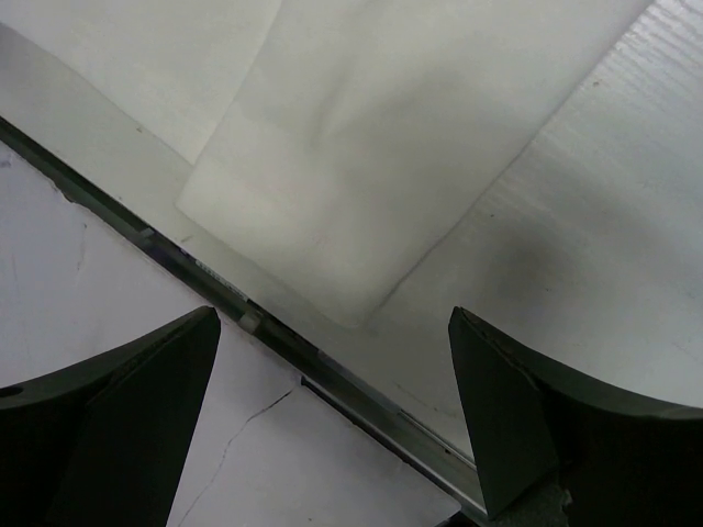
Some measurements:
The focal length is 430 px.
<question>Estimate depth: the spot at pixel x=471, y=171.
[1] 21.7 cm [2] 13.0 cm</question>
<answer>[2] 13.0 cm</answer>
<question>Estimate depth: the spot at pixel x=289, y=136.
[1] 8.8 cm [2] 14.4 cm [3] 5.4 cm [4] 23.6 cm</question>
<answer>[2] 14.4 cm</answer>
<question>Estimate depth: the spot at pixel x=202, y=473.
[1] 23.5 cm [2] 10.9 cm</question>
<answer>[1] 23.5 cm</answer>
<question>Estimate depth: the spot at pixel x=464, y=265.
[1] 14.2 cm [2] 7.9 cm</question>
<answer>[1] 14.2 cm</answer>
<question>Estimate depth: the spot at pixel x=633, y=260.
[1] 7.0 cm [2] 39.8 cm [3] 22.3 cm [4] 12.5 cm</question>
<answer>[4] 12.5 cm</answer>
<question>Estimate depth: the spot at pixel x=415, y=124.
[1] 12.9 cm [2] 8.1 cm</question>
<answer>[1] 12.9 cm</answer>
